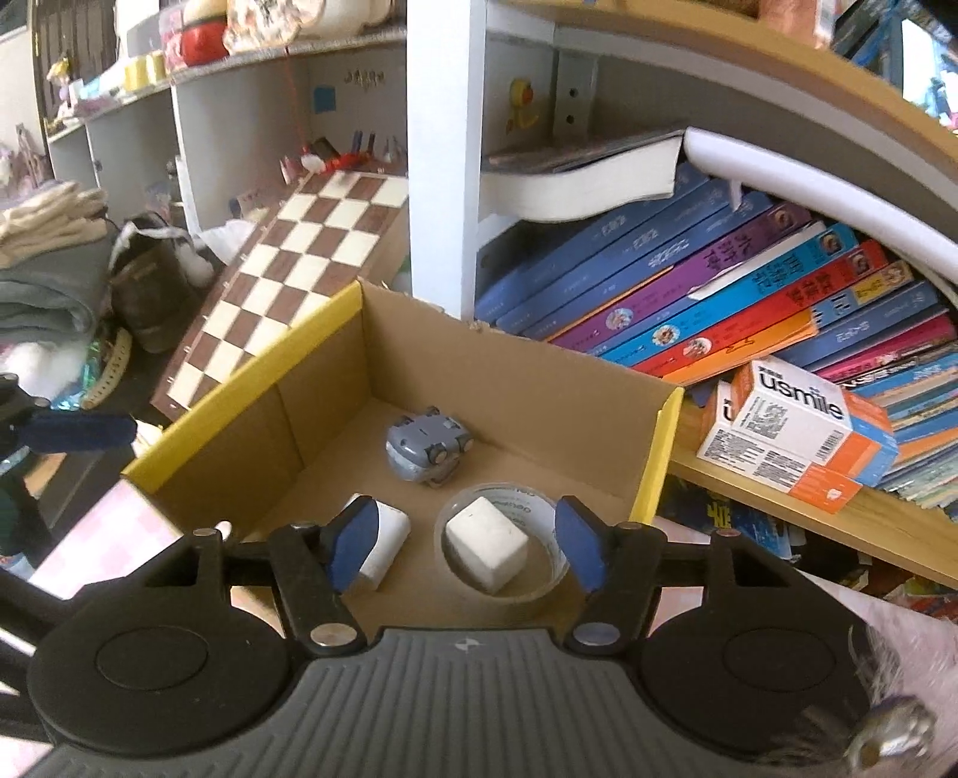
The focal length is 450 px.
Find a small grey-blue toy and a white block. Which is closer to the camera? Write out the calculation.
Small grey-blue toy: at (424, 447), depth: about 29.0 cm
White block: at (490, 547), depth: about 23.4 cm
Comparison: 23.4 < 29.0
Closer: white block
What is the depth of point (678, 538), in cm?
29.6
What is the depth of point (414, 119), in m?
0.216
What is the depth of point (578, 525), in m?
0.113
